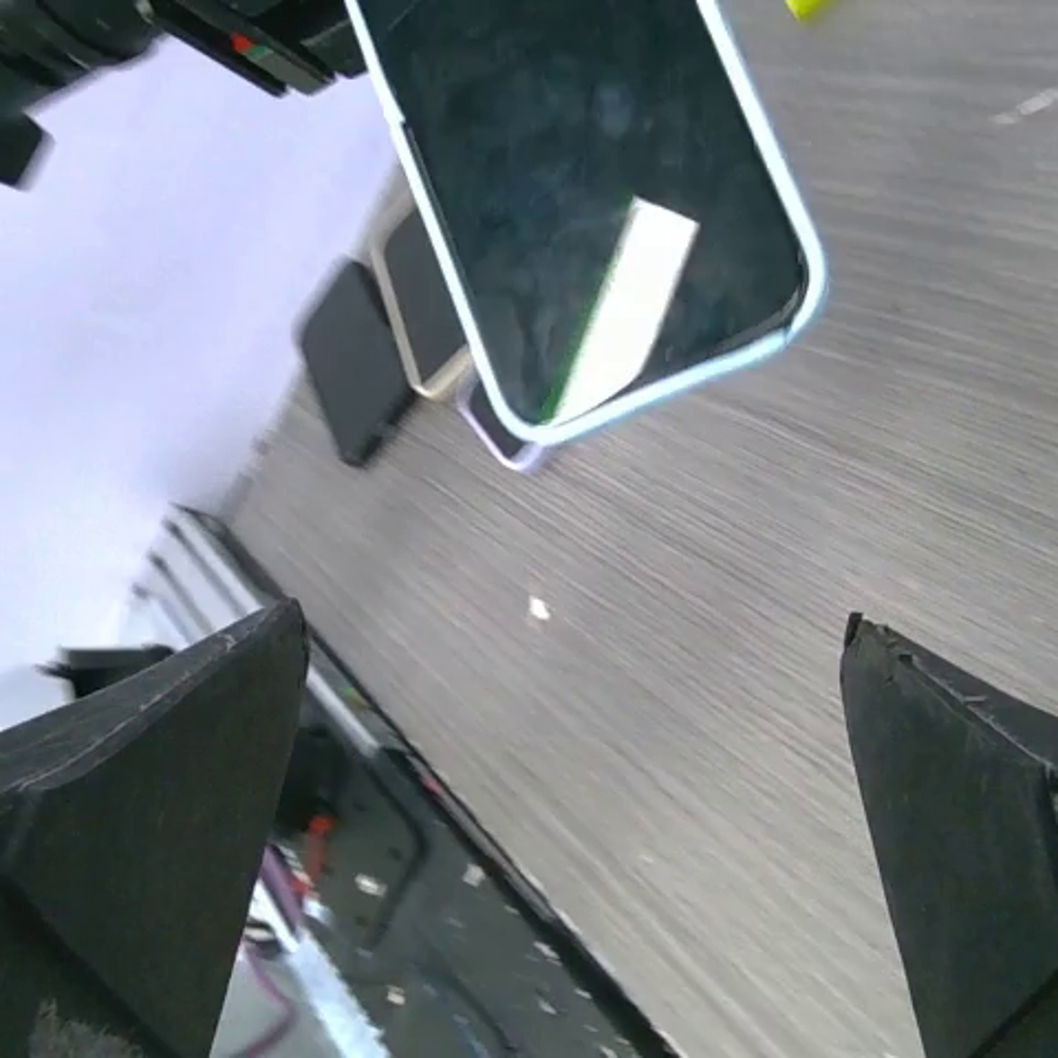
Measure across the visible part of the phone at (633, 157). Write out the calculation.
Actual size ≈ 7.7 cm
Opposite edges: (428, 231), (764, 110)
Size in the image = sqrt((764 - 428)^2 + (231 - 110)^2) = 357 px
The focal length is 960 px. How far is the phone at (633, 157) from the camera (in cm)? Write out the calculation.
Distance = focal length * actual size / size in the image = 960 * 7.7 / 357 = 20.7 cm
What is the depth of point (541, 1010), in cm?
39.8
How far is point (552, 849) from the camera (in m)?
0.418
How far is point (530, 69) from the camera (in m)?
0.206
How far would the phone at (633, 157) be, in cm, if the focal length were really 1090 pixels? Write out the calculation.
Distance = focal length * actual size / size in the image = 1090 * 7.7 / 357 = 23.5 cm
